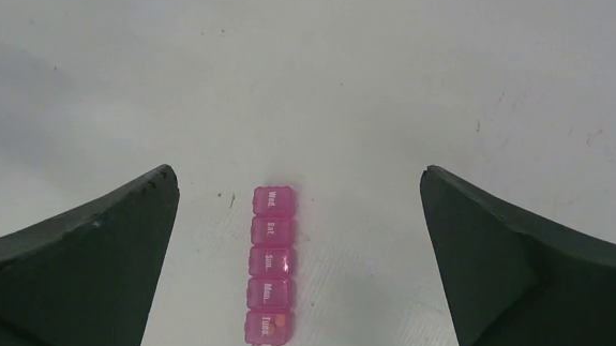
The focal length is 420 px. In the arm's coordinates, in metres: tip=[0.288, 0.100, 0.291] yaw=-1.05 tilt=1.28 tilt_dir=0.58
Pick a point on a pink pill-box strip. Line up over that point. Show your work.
Pink pill-box strip: at (272, 232)
Where the gripper would land: (354, 250)
Gap right in the image: about -0.075 m
Gap up in the image: about 0.016 m
Image right, in the arm's axes = (cos(yaw), sin(yaw)) = (cos(-1.05), sin(-1.05)) = (0.498, -0.867)
Image up, in the arm's axes = (-sin(yaw), cos(yaw)) = (0.867, 0.498)
Move = gap right * image right + gap up * image up = -0.075 * (0.498, -0.867) + 0.016 * (0.867, 0.498) = (-0.023, 0.073) m
Goal = tip + move = (0.288, 0.100) + (-0.023, 0.073) = (0.265, 0.173) m
Distance to move = sqrt((-0.023)^2 + 0.073^2) = 0.077 m
Lined up to begin with (within 0.02 m)? 0.077 >= 0.02, so no
